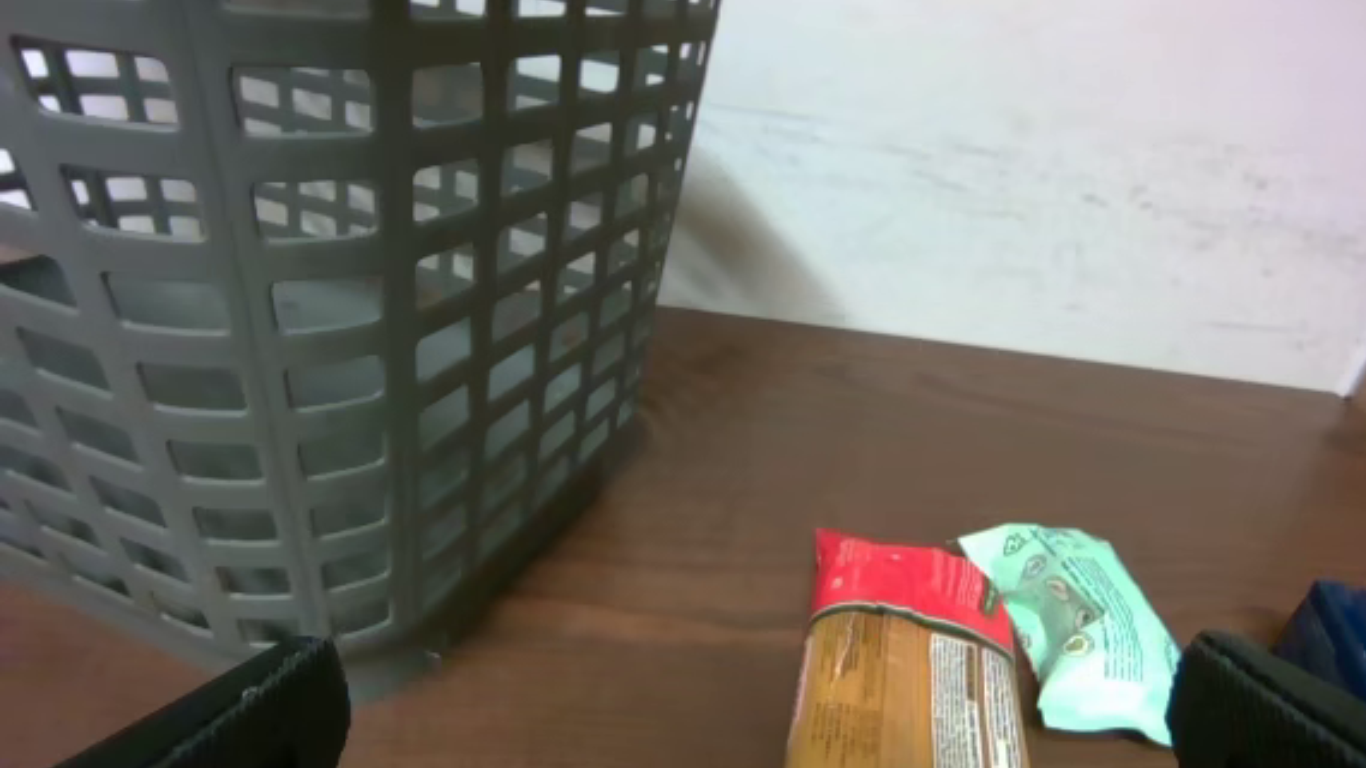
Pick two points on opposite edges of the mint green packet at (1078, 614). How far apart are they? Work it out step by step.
Physical size ≈ 9.9 cm
Edge pixels: (1033, 523), (1136, 732)
Apparent size = sqrt((1136 - 1033)^2 + (732 - 523)^2) = 233 px
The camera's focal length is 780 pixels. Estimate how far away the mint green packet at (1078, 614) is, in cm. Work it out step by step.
Depth = focal length * physical size / apparent size = 780 * 9.9 / 233 = 33.1 cm
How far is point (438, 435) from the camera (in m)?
0.236
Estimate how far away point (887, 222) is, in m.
0.595
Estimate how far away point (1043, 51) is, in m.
0.533
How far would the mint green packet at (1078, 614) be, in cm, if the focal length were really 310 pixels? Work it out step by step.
Depth = focal length * physical size / apparent size = 310 * 9.9 / 233 = 13.2 cm
